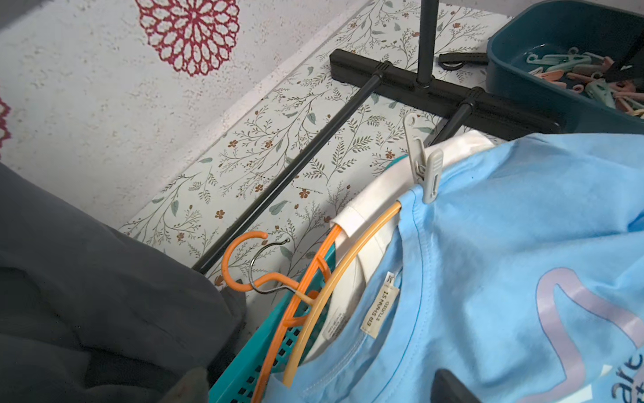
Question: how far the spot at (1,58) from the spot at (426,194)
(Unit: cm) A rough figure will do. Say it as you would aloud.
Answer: Fifty centimetres.

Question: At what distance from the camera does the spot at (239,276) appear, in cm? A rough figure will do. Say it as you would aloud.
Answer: Forty centimetres.

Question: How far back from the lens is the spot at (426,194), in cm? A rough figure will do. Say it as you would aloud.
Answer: Twenty-six centimetres.

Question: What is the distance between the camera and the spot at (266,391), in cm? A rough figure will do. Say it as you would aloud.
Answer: Twenty centimetres.

